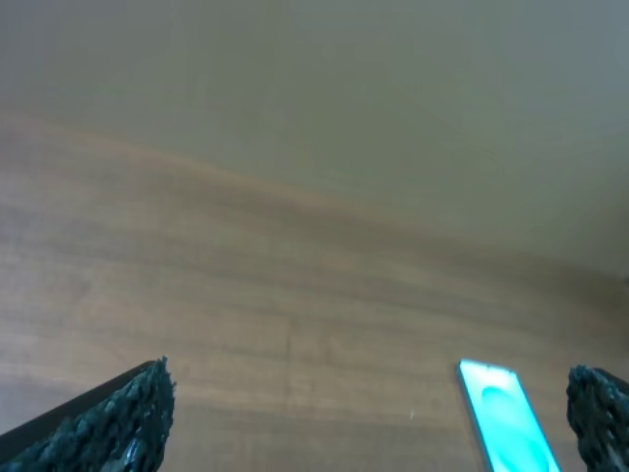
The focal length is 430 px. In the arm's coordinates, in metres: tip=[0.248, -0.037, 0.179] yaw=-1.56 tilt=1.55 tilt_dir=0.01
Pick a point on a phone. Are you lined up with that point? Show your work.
Phone: at (516, 447)
Where the gripper would land if it went straight down: below the image
Offset right in the image: about 0.201 m
Offset up in the image: about 0.169 m
Image right, in the arm's axes = (cos(yaw), sin(yaw)) = (cos(-1.56), sin(-1.56)) = (0.011, -1.000)
Image up, in the arm's axes = (-sin(yaw), cos(yaw)) = (1.000, 0.011)
Move = offset right * image right + offset up * image up = 0.201 * (0.011, -1.000) + 0.169 * (1.000, 0.011) = (0.171, -0.199) m
Goal = tip + move = (0.248, -0.037) + (0.171, -0.199) = (0.419, -0.236) m
Length of the move = sqrt(0.171^2 + (-0.199)^2) = 0.262 m
Lined up (within 0.02 m)? 0.262 >= 0.02, so no
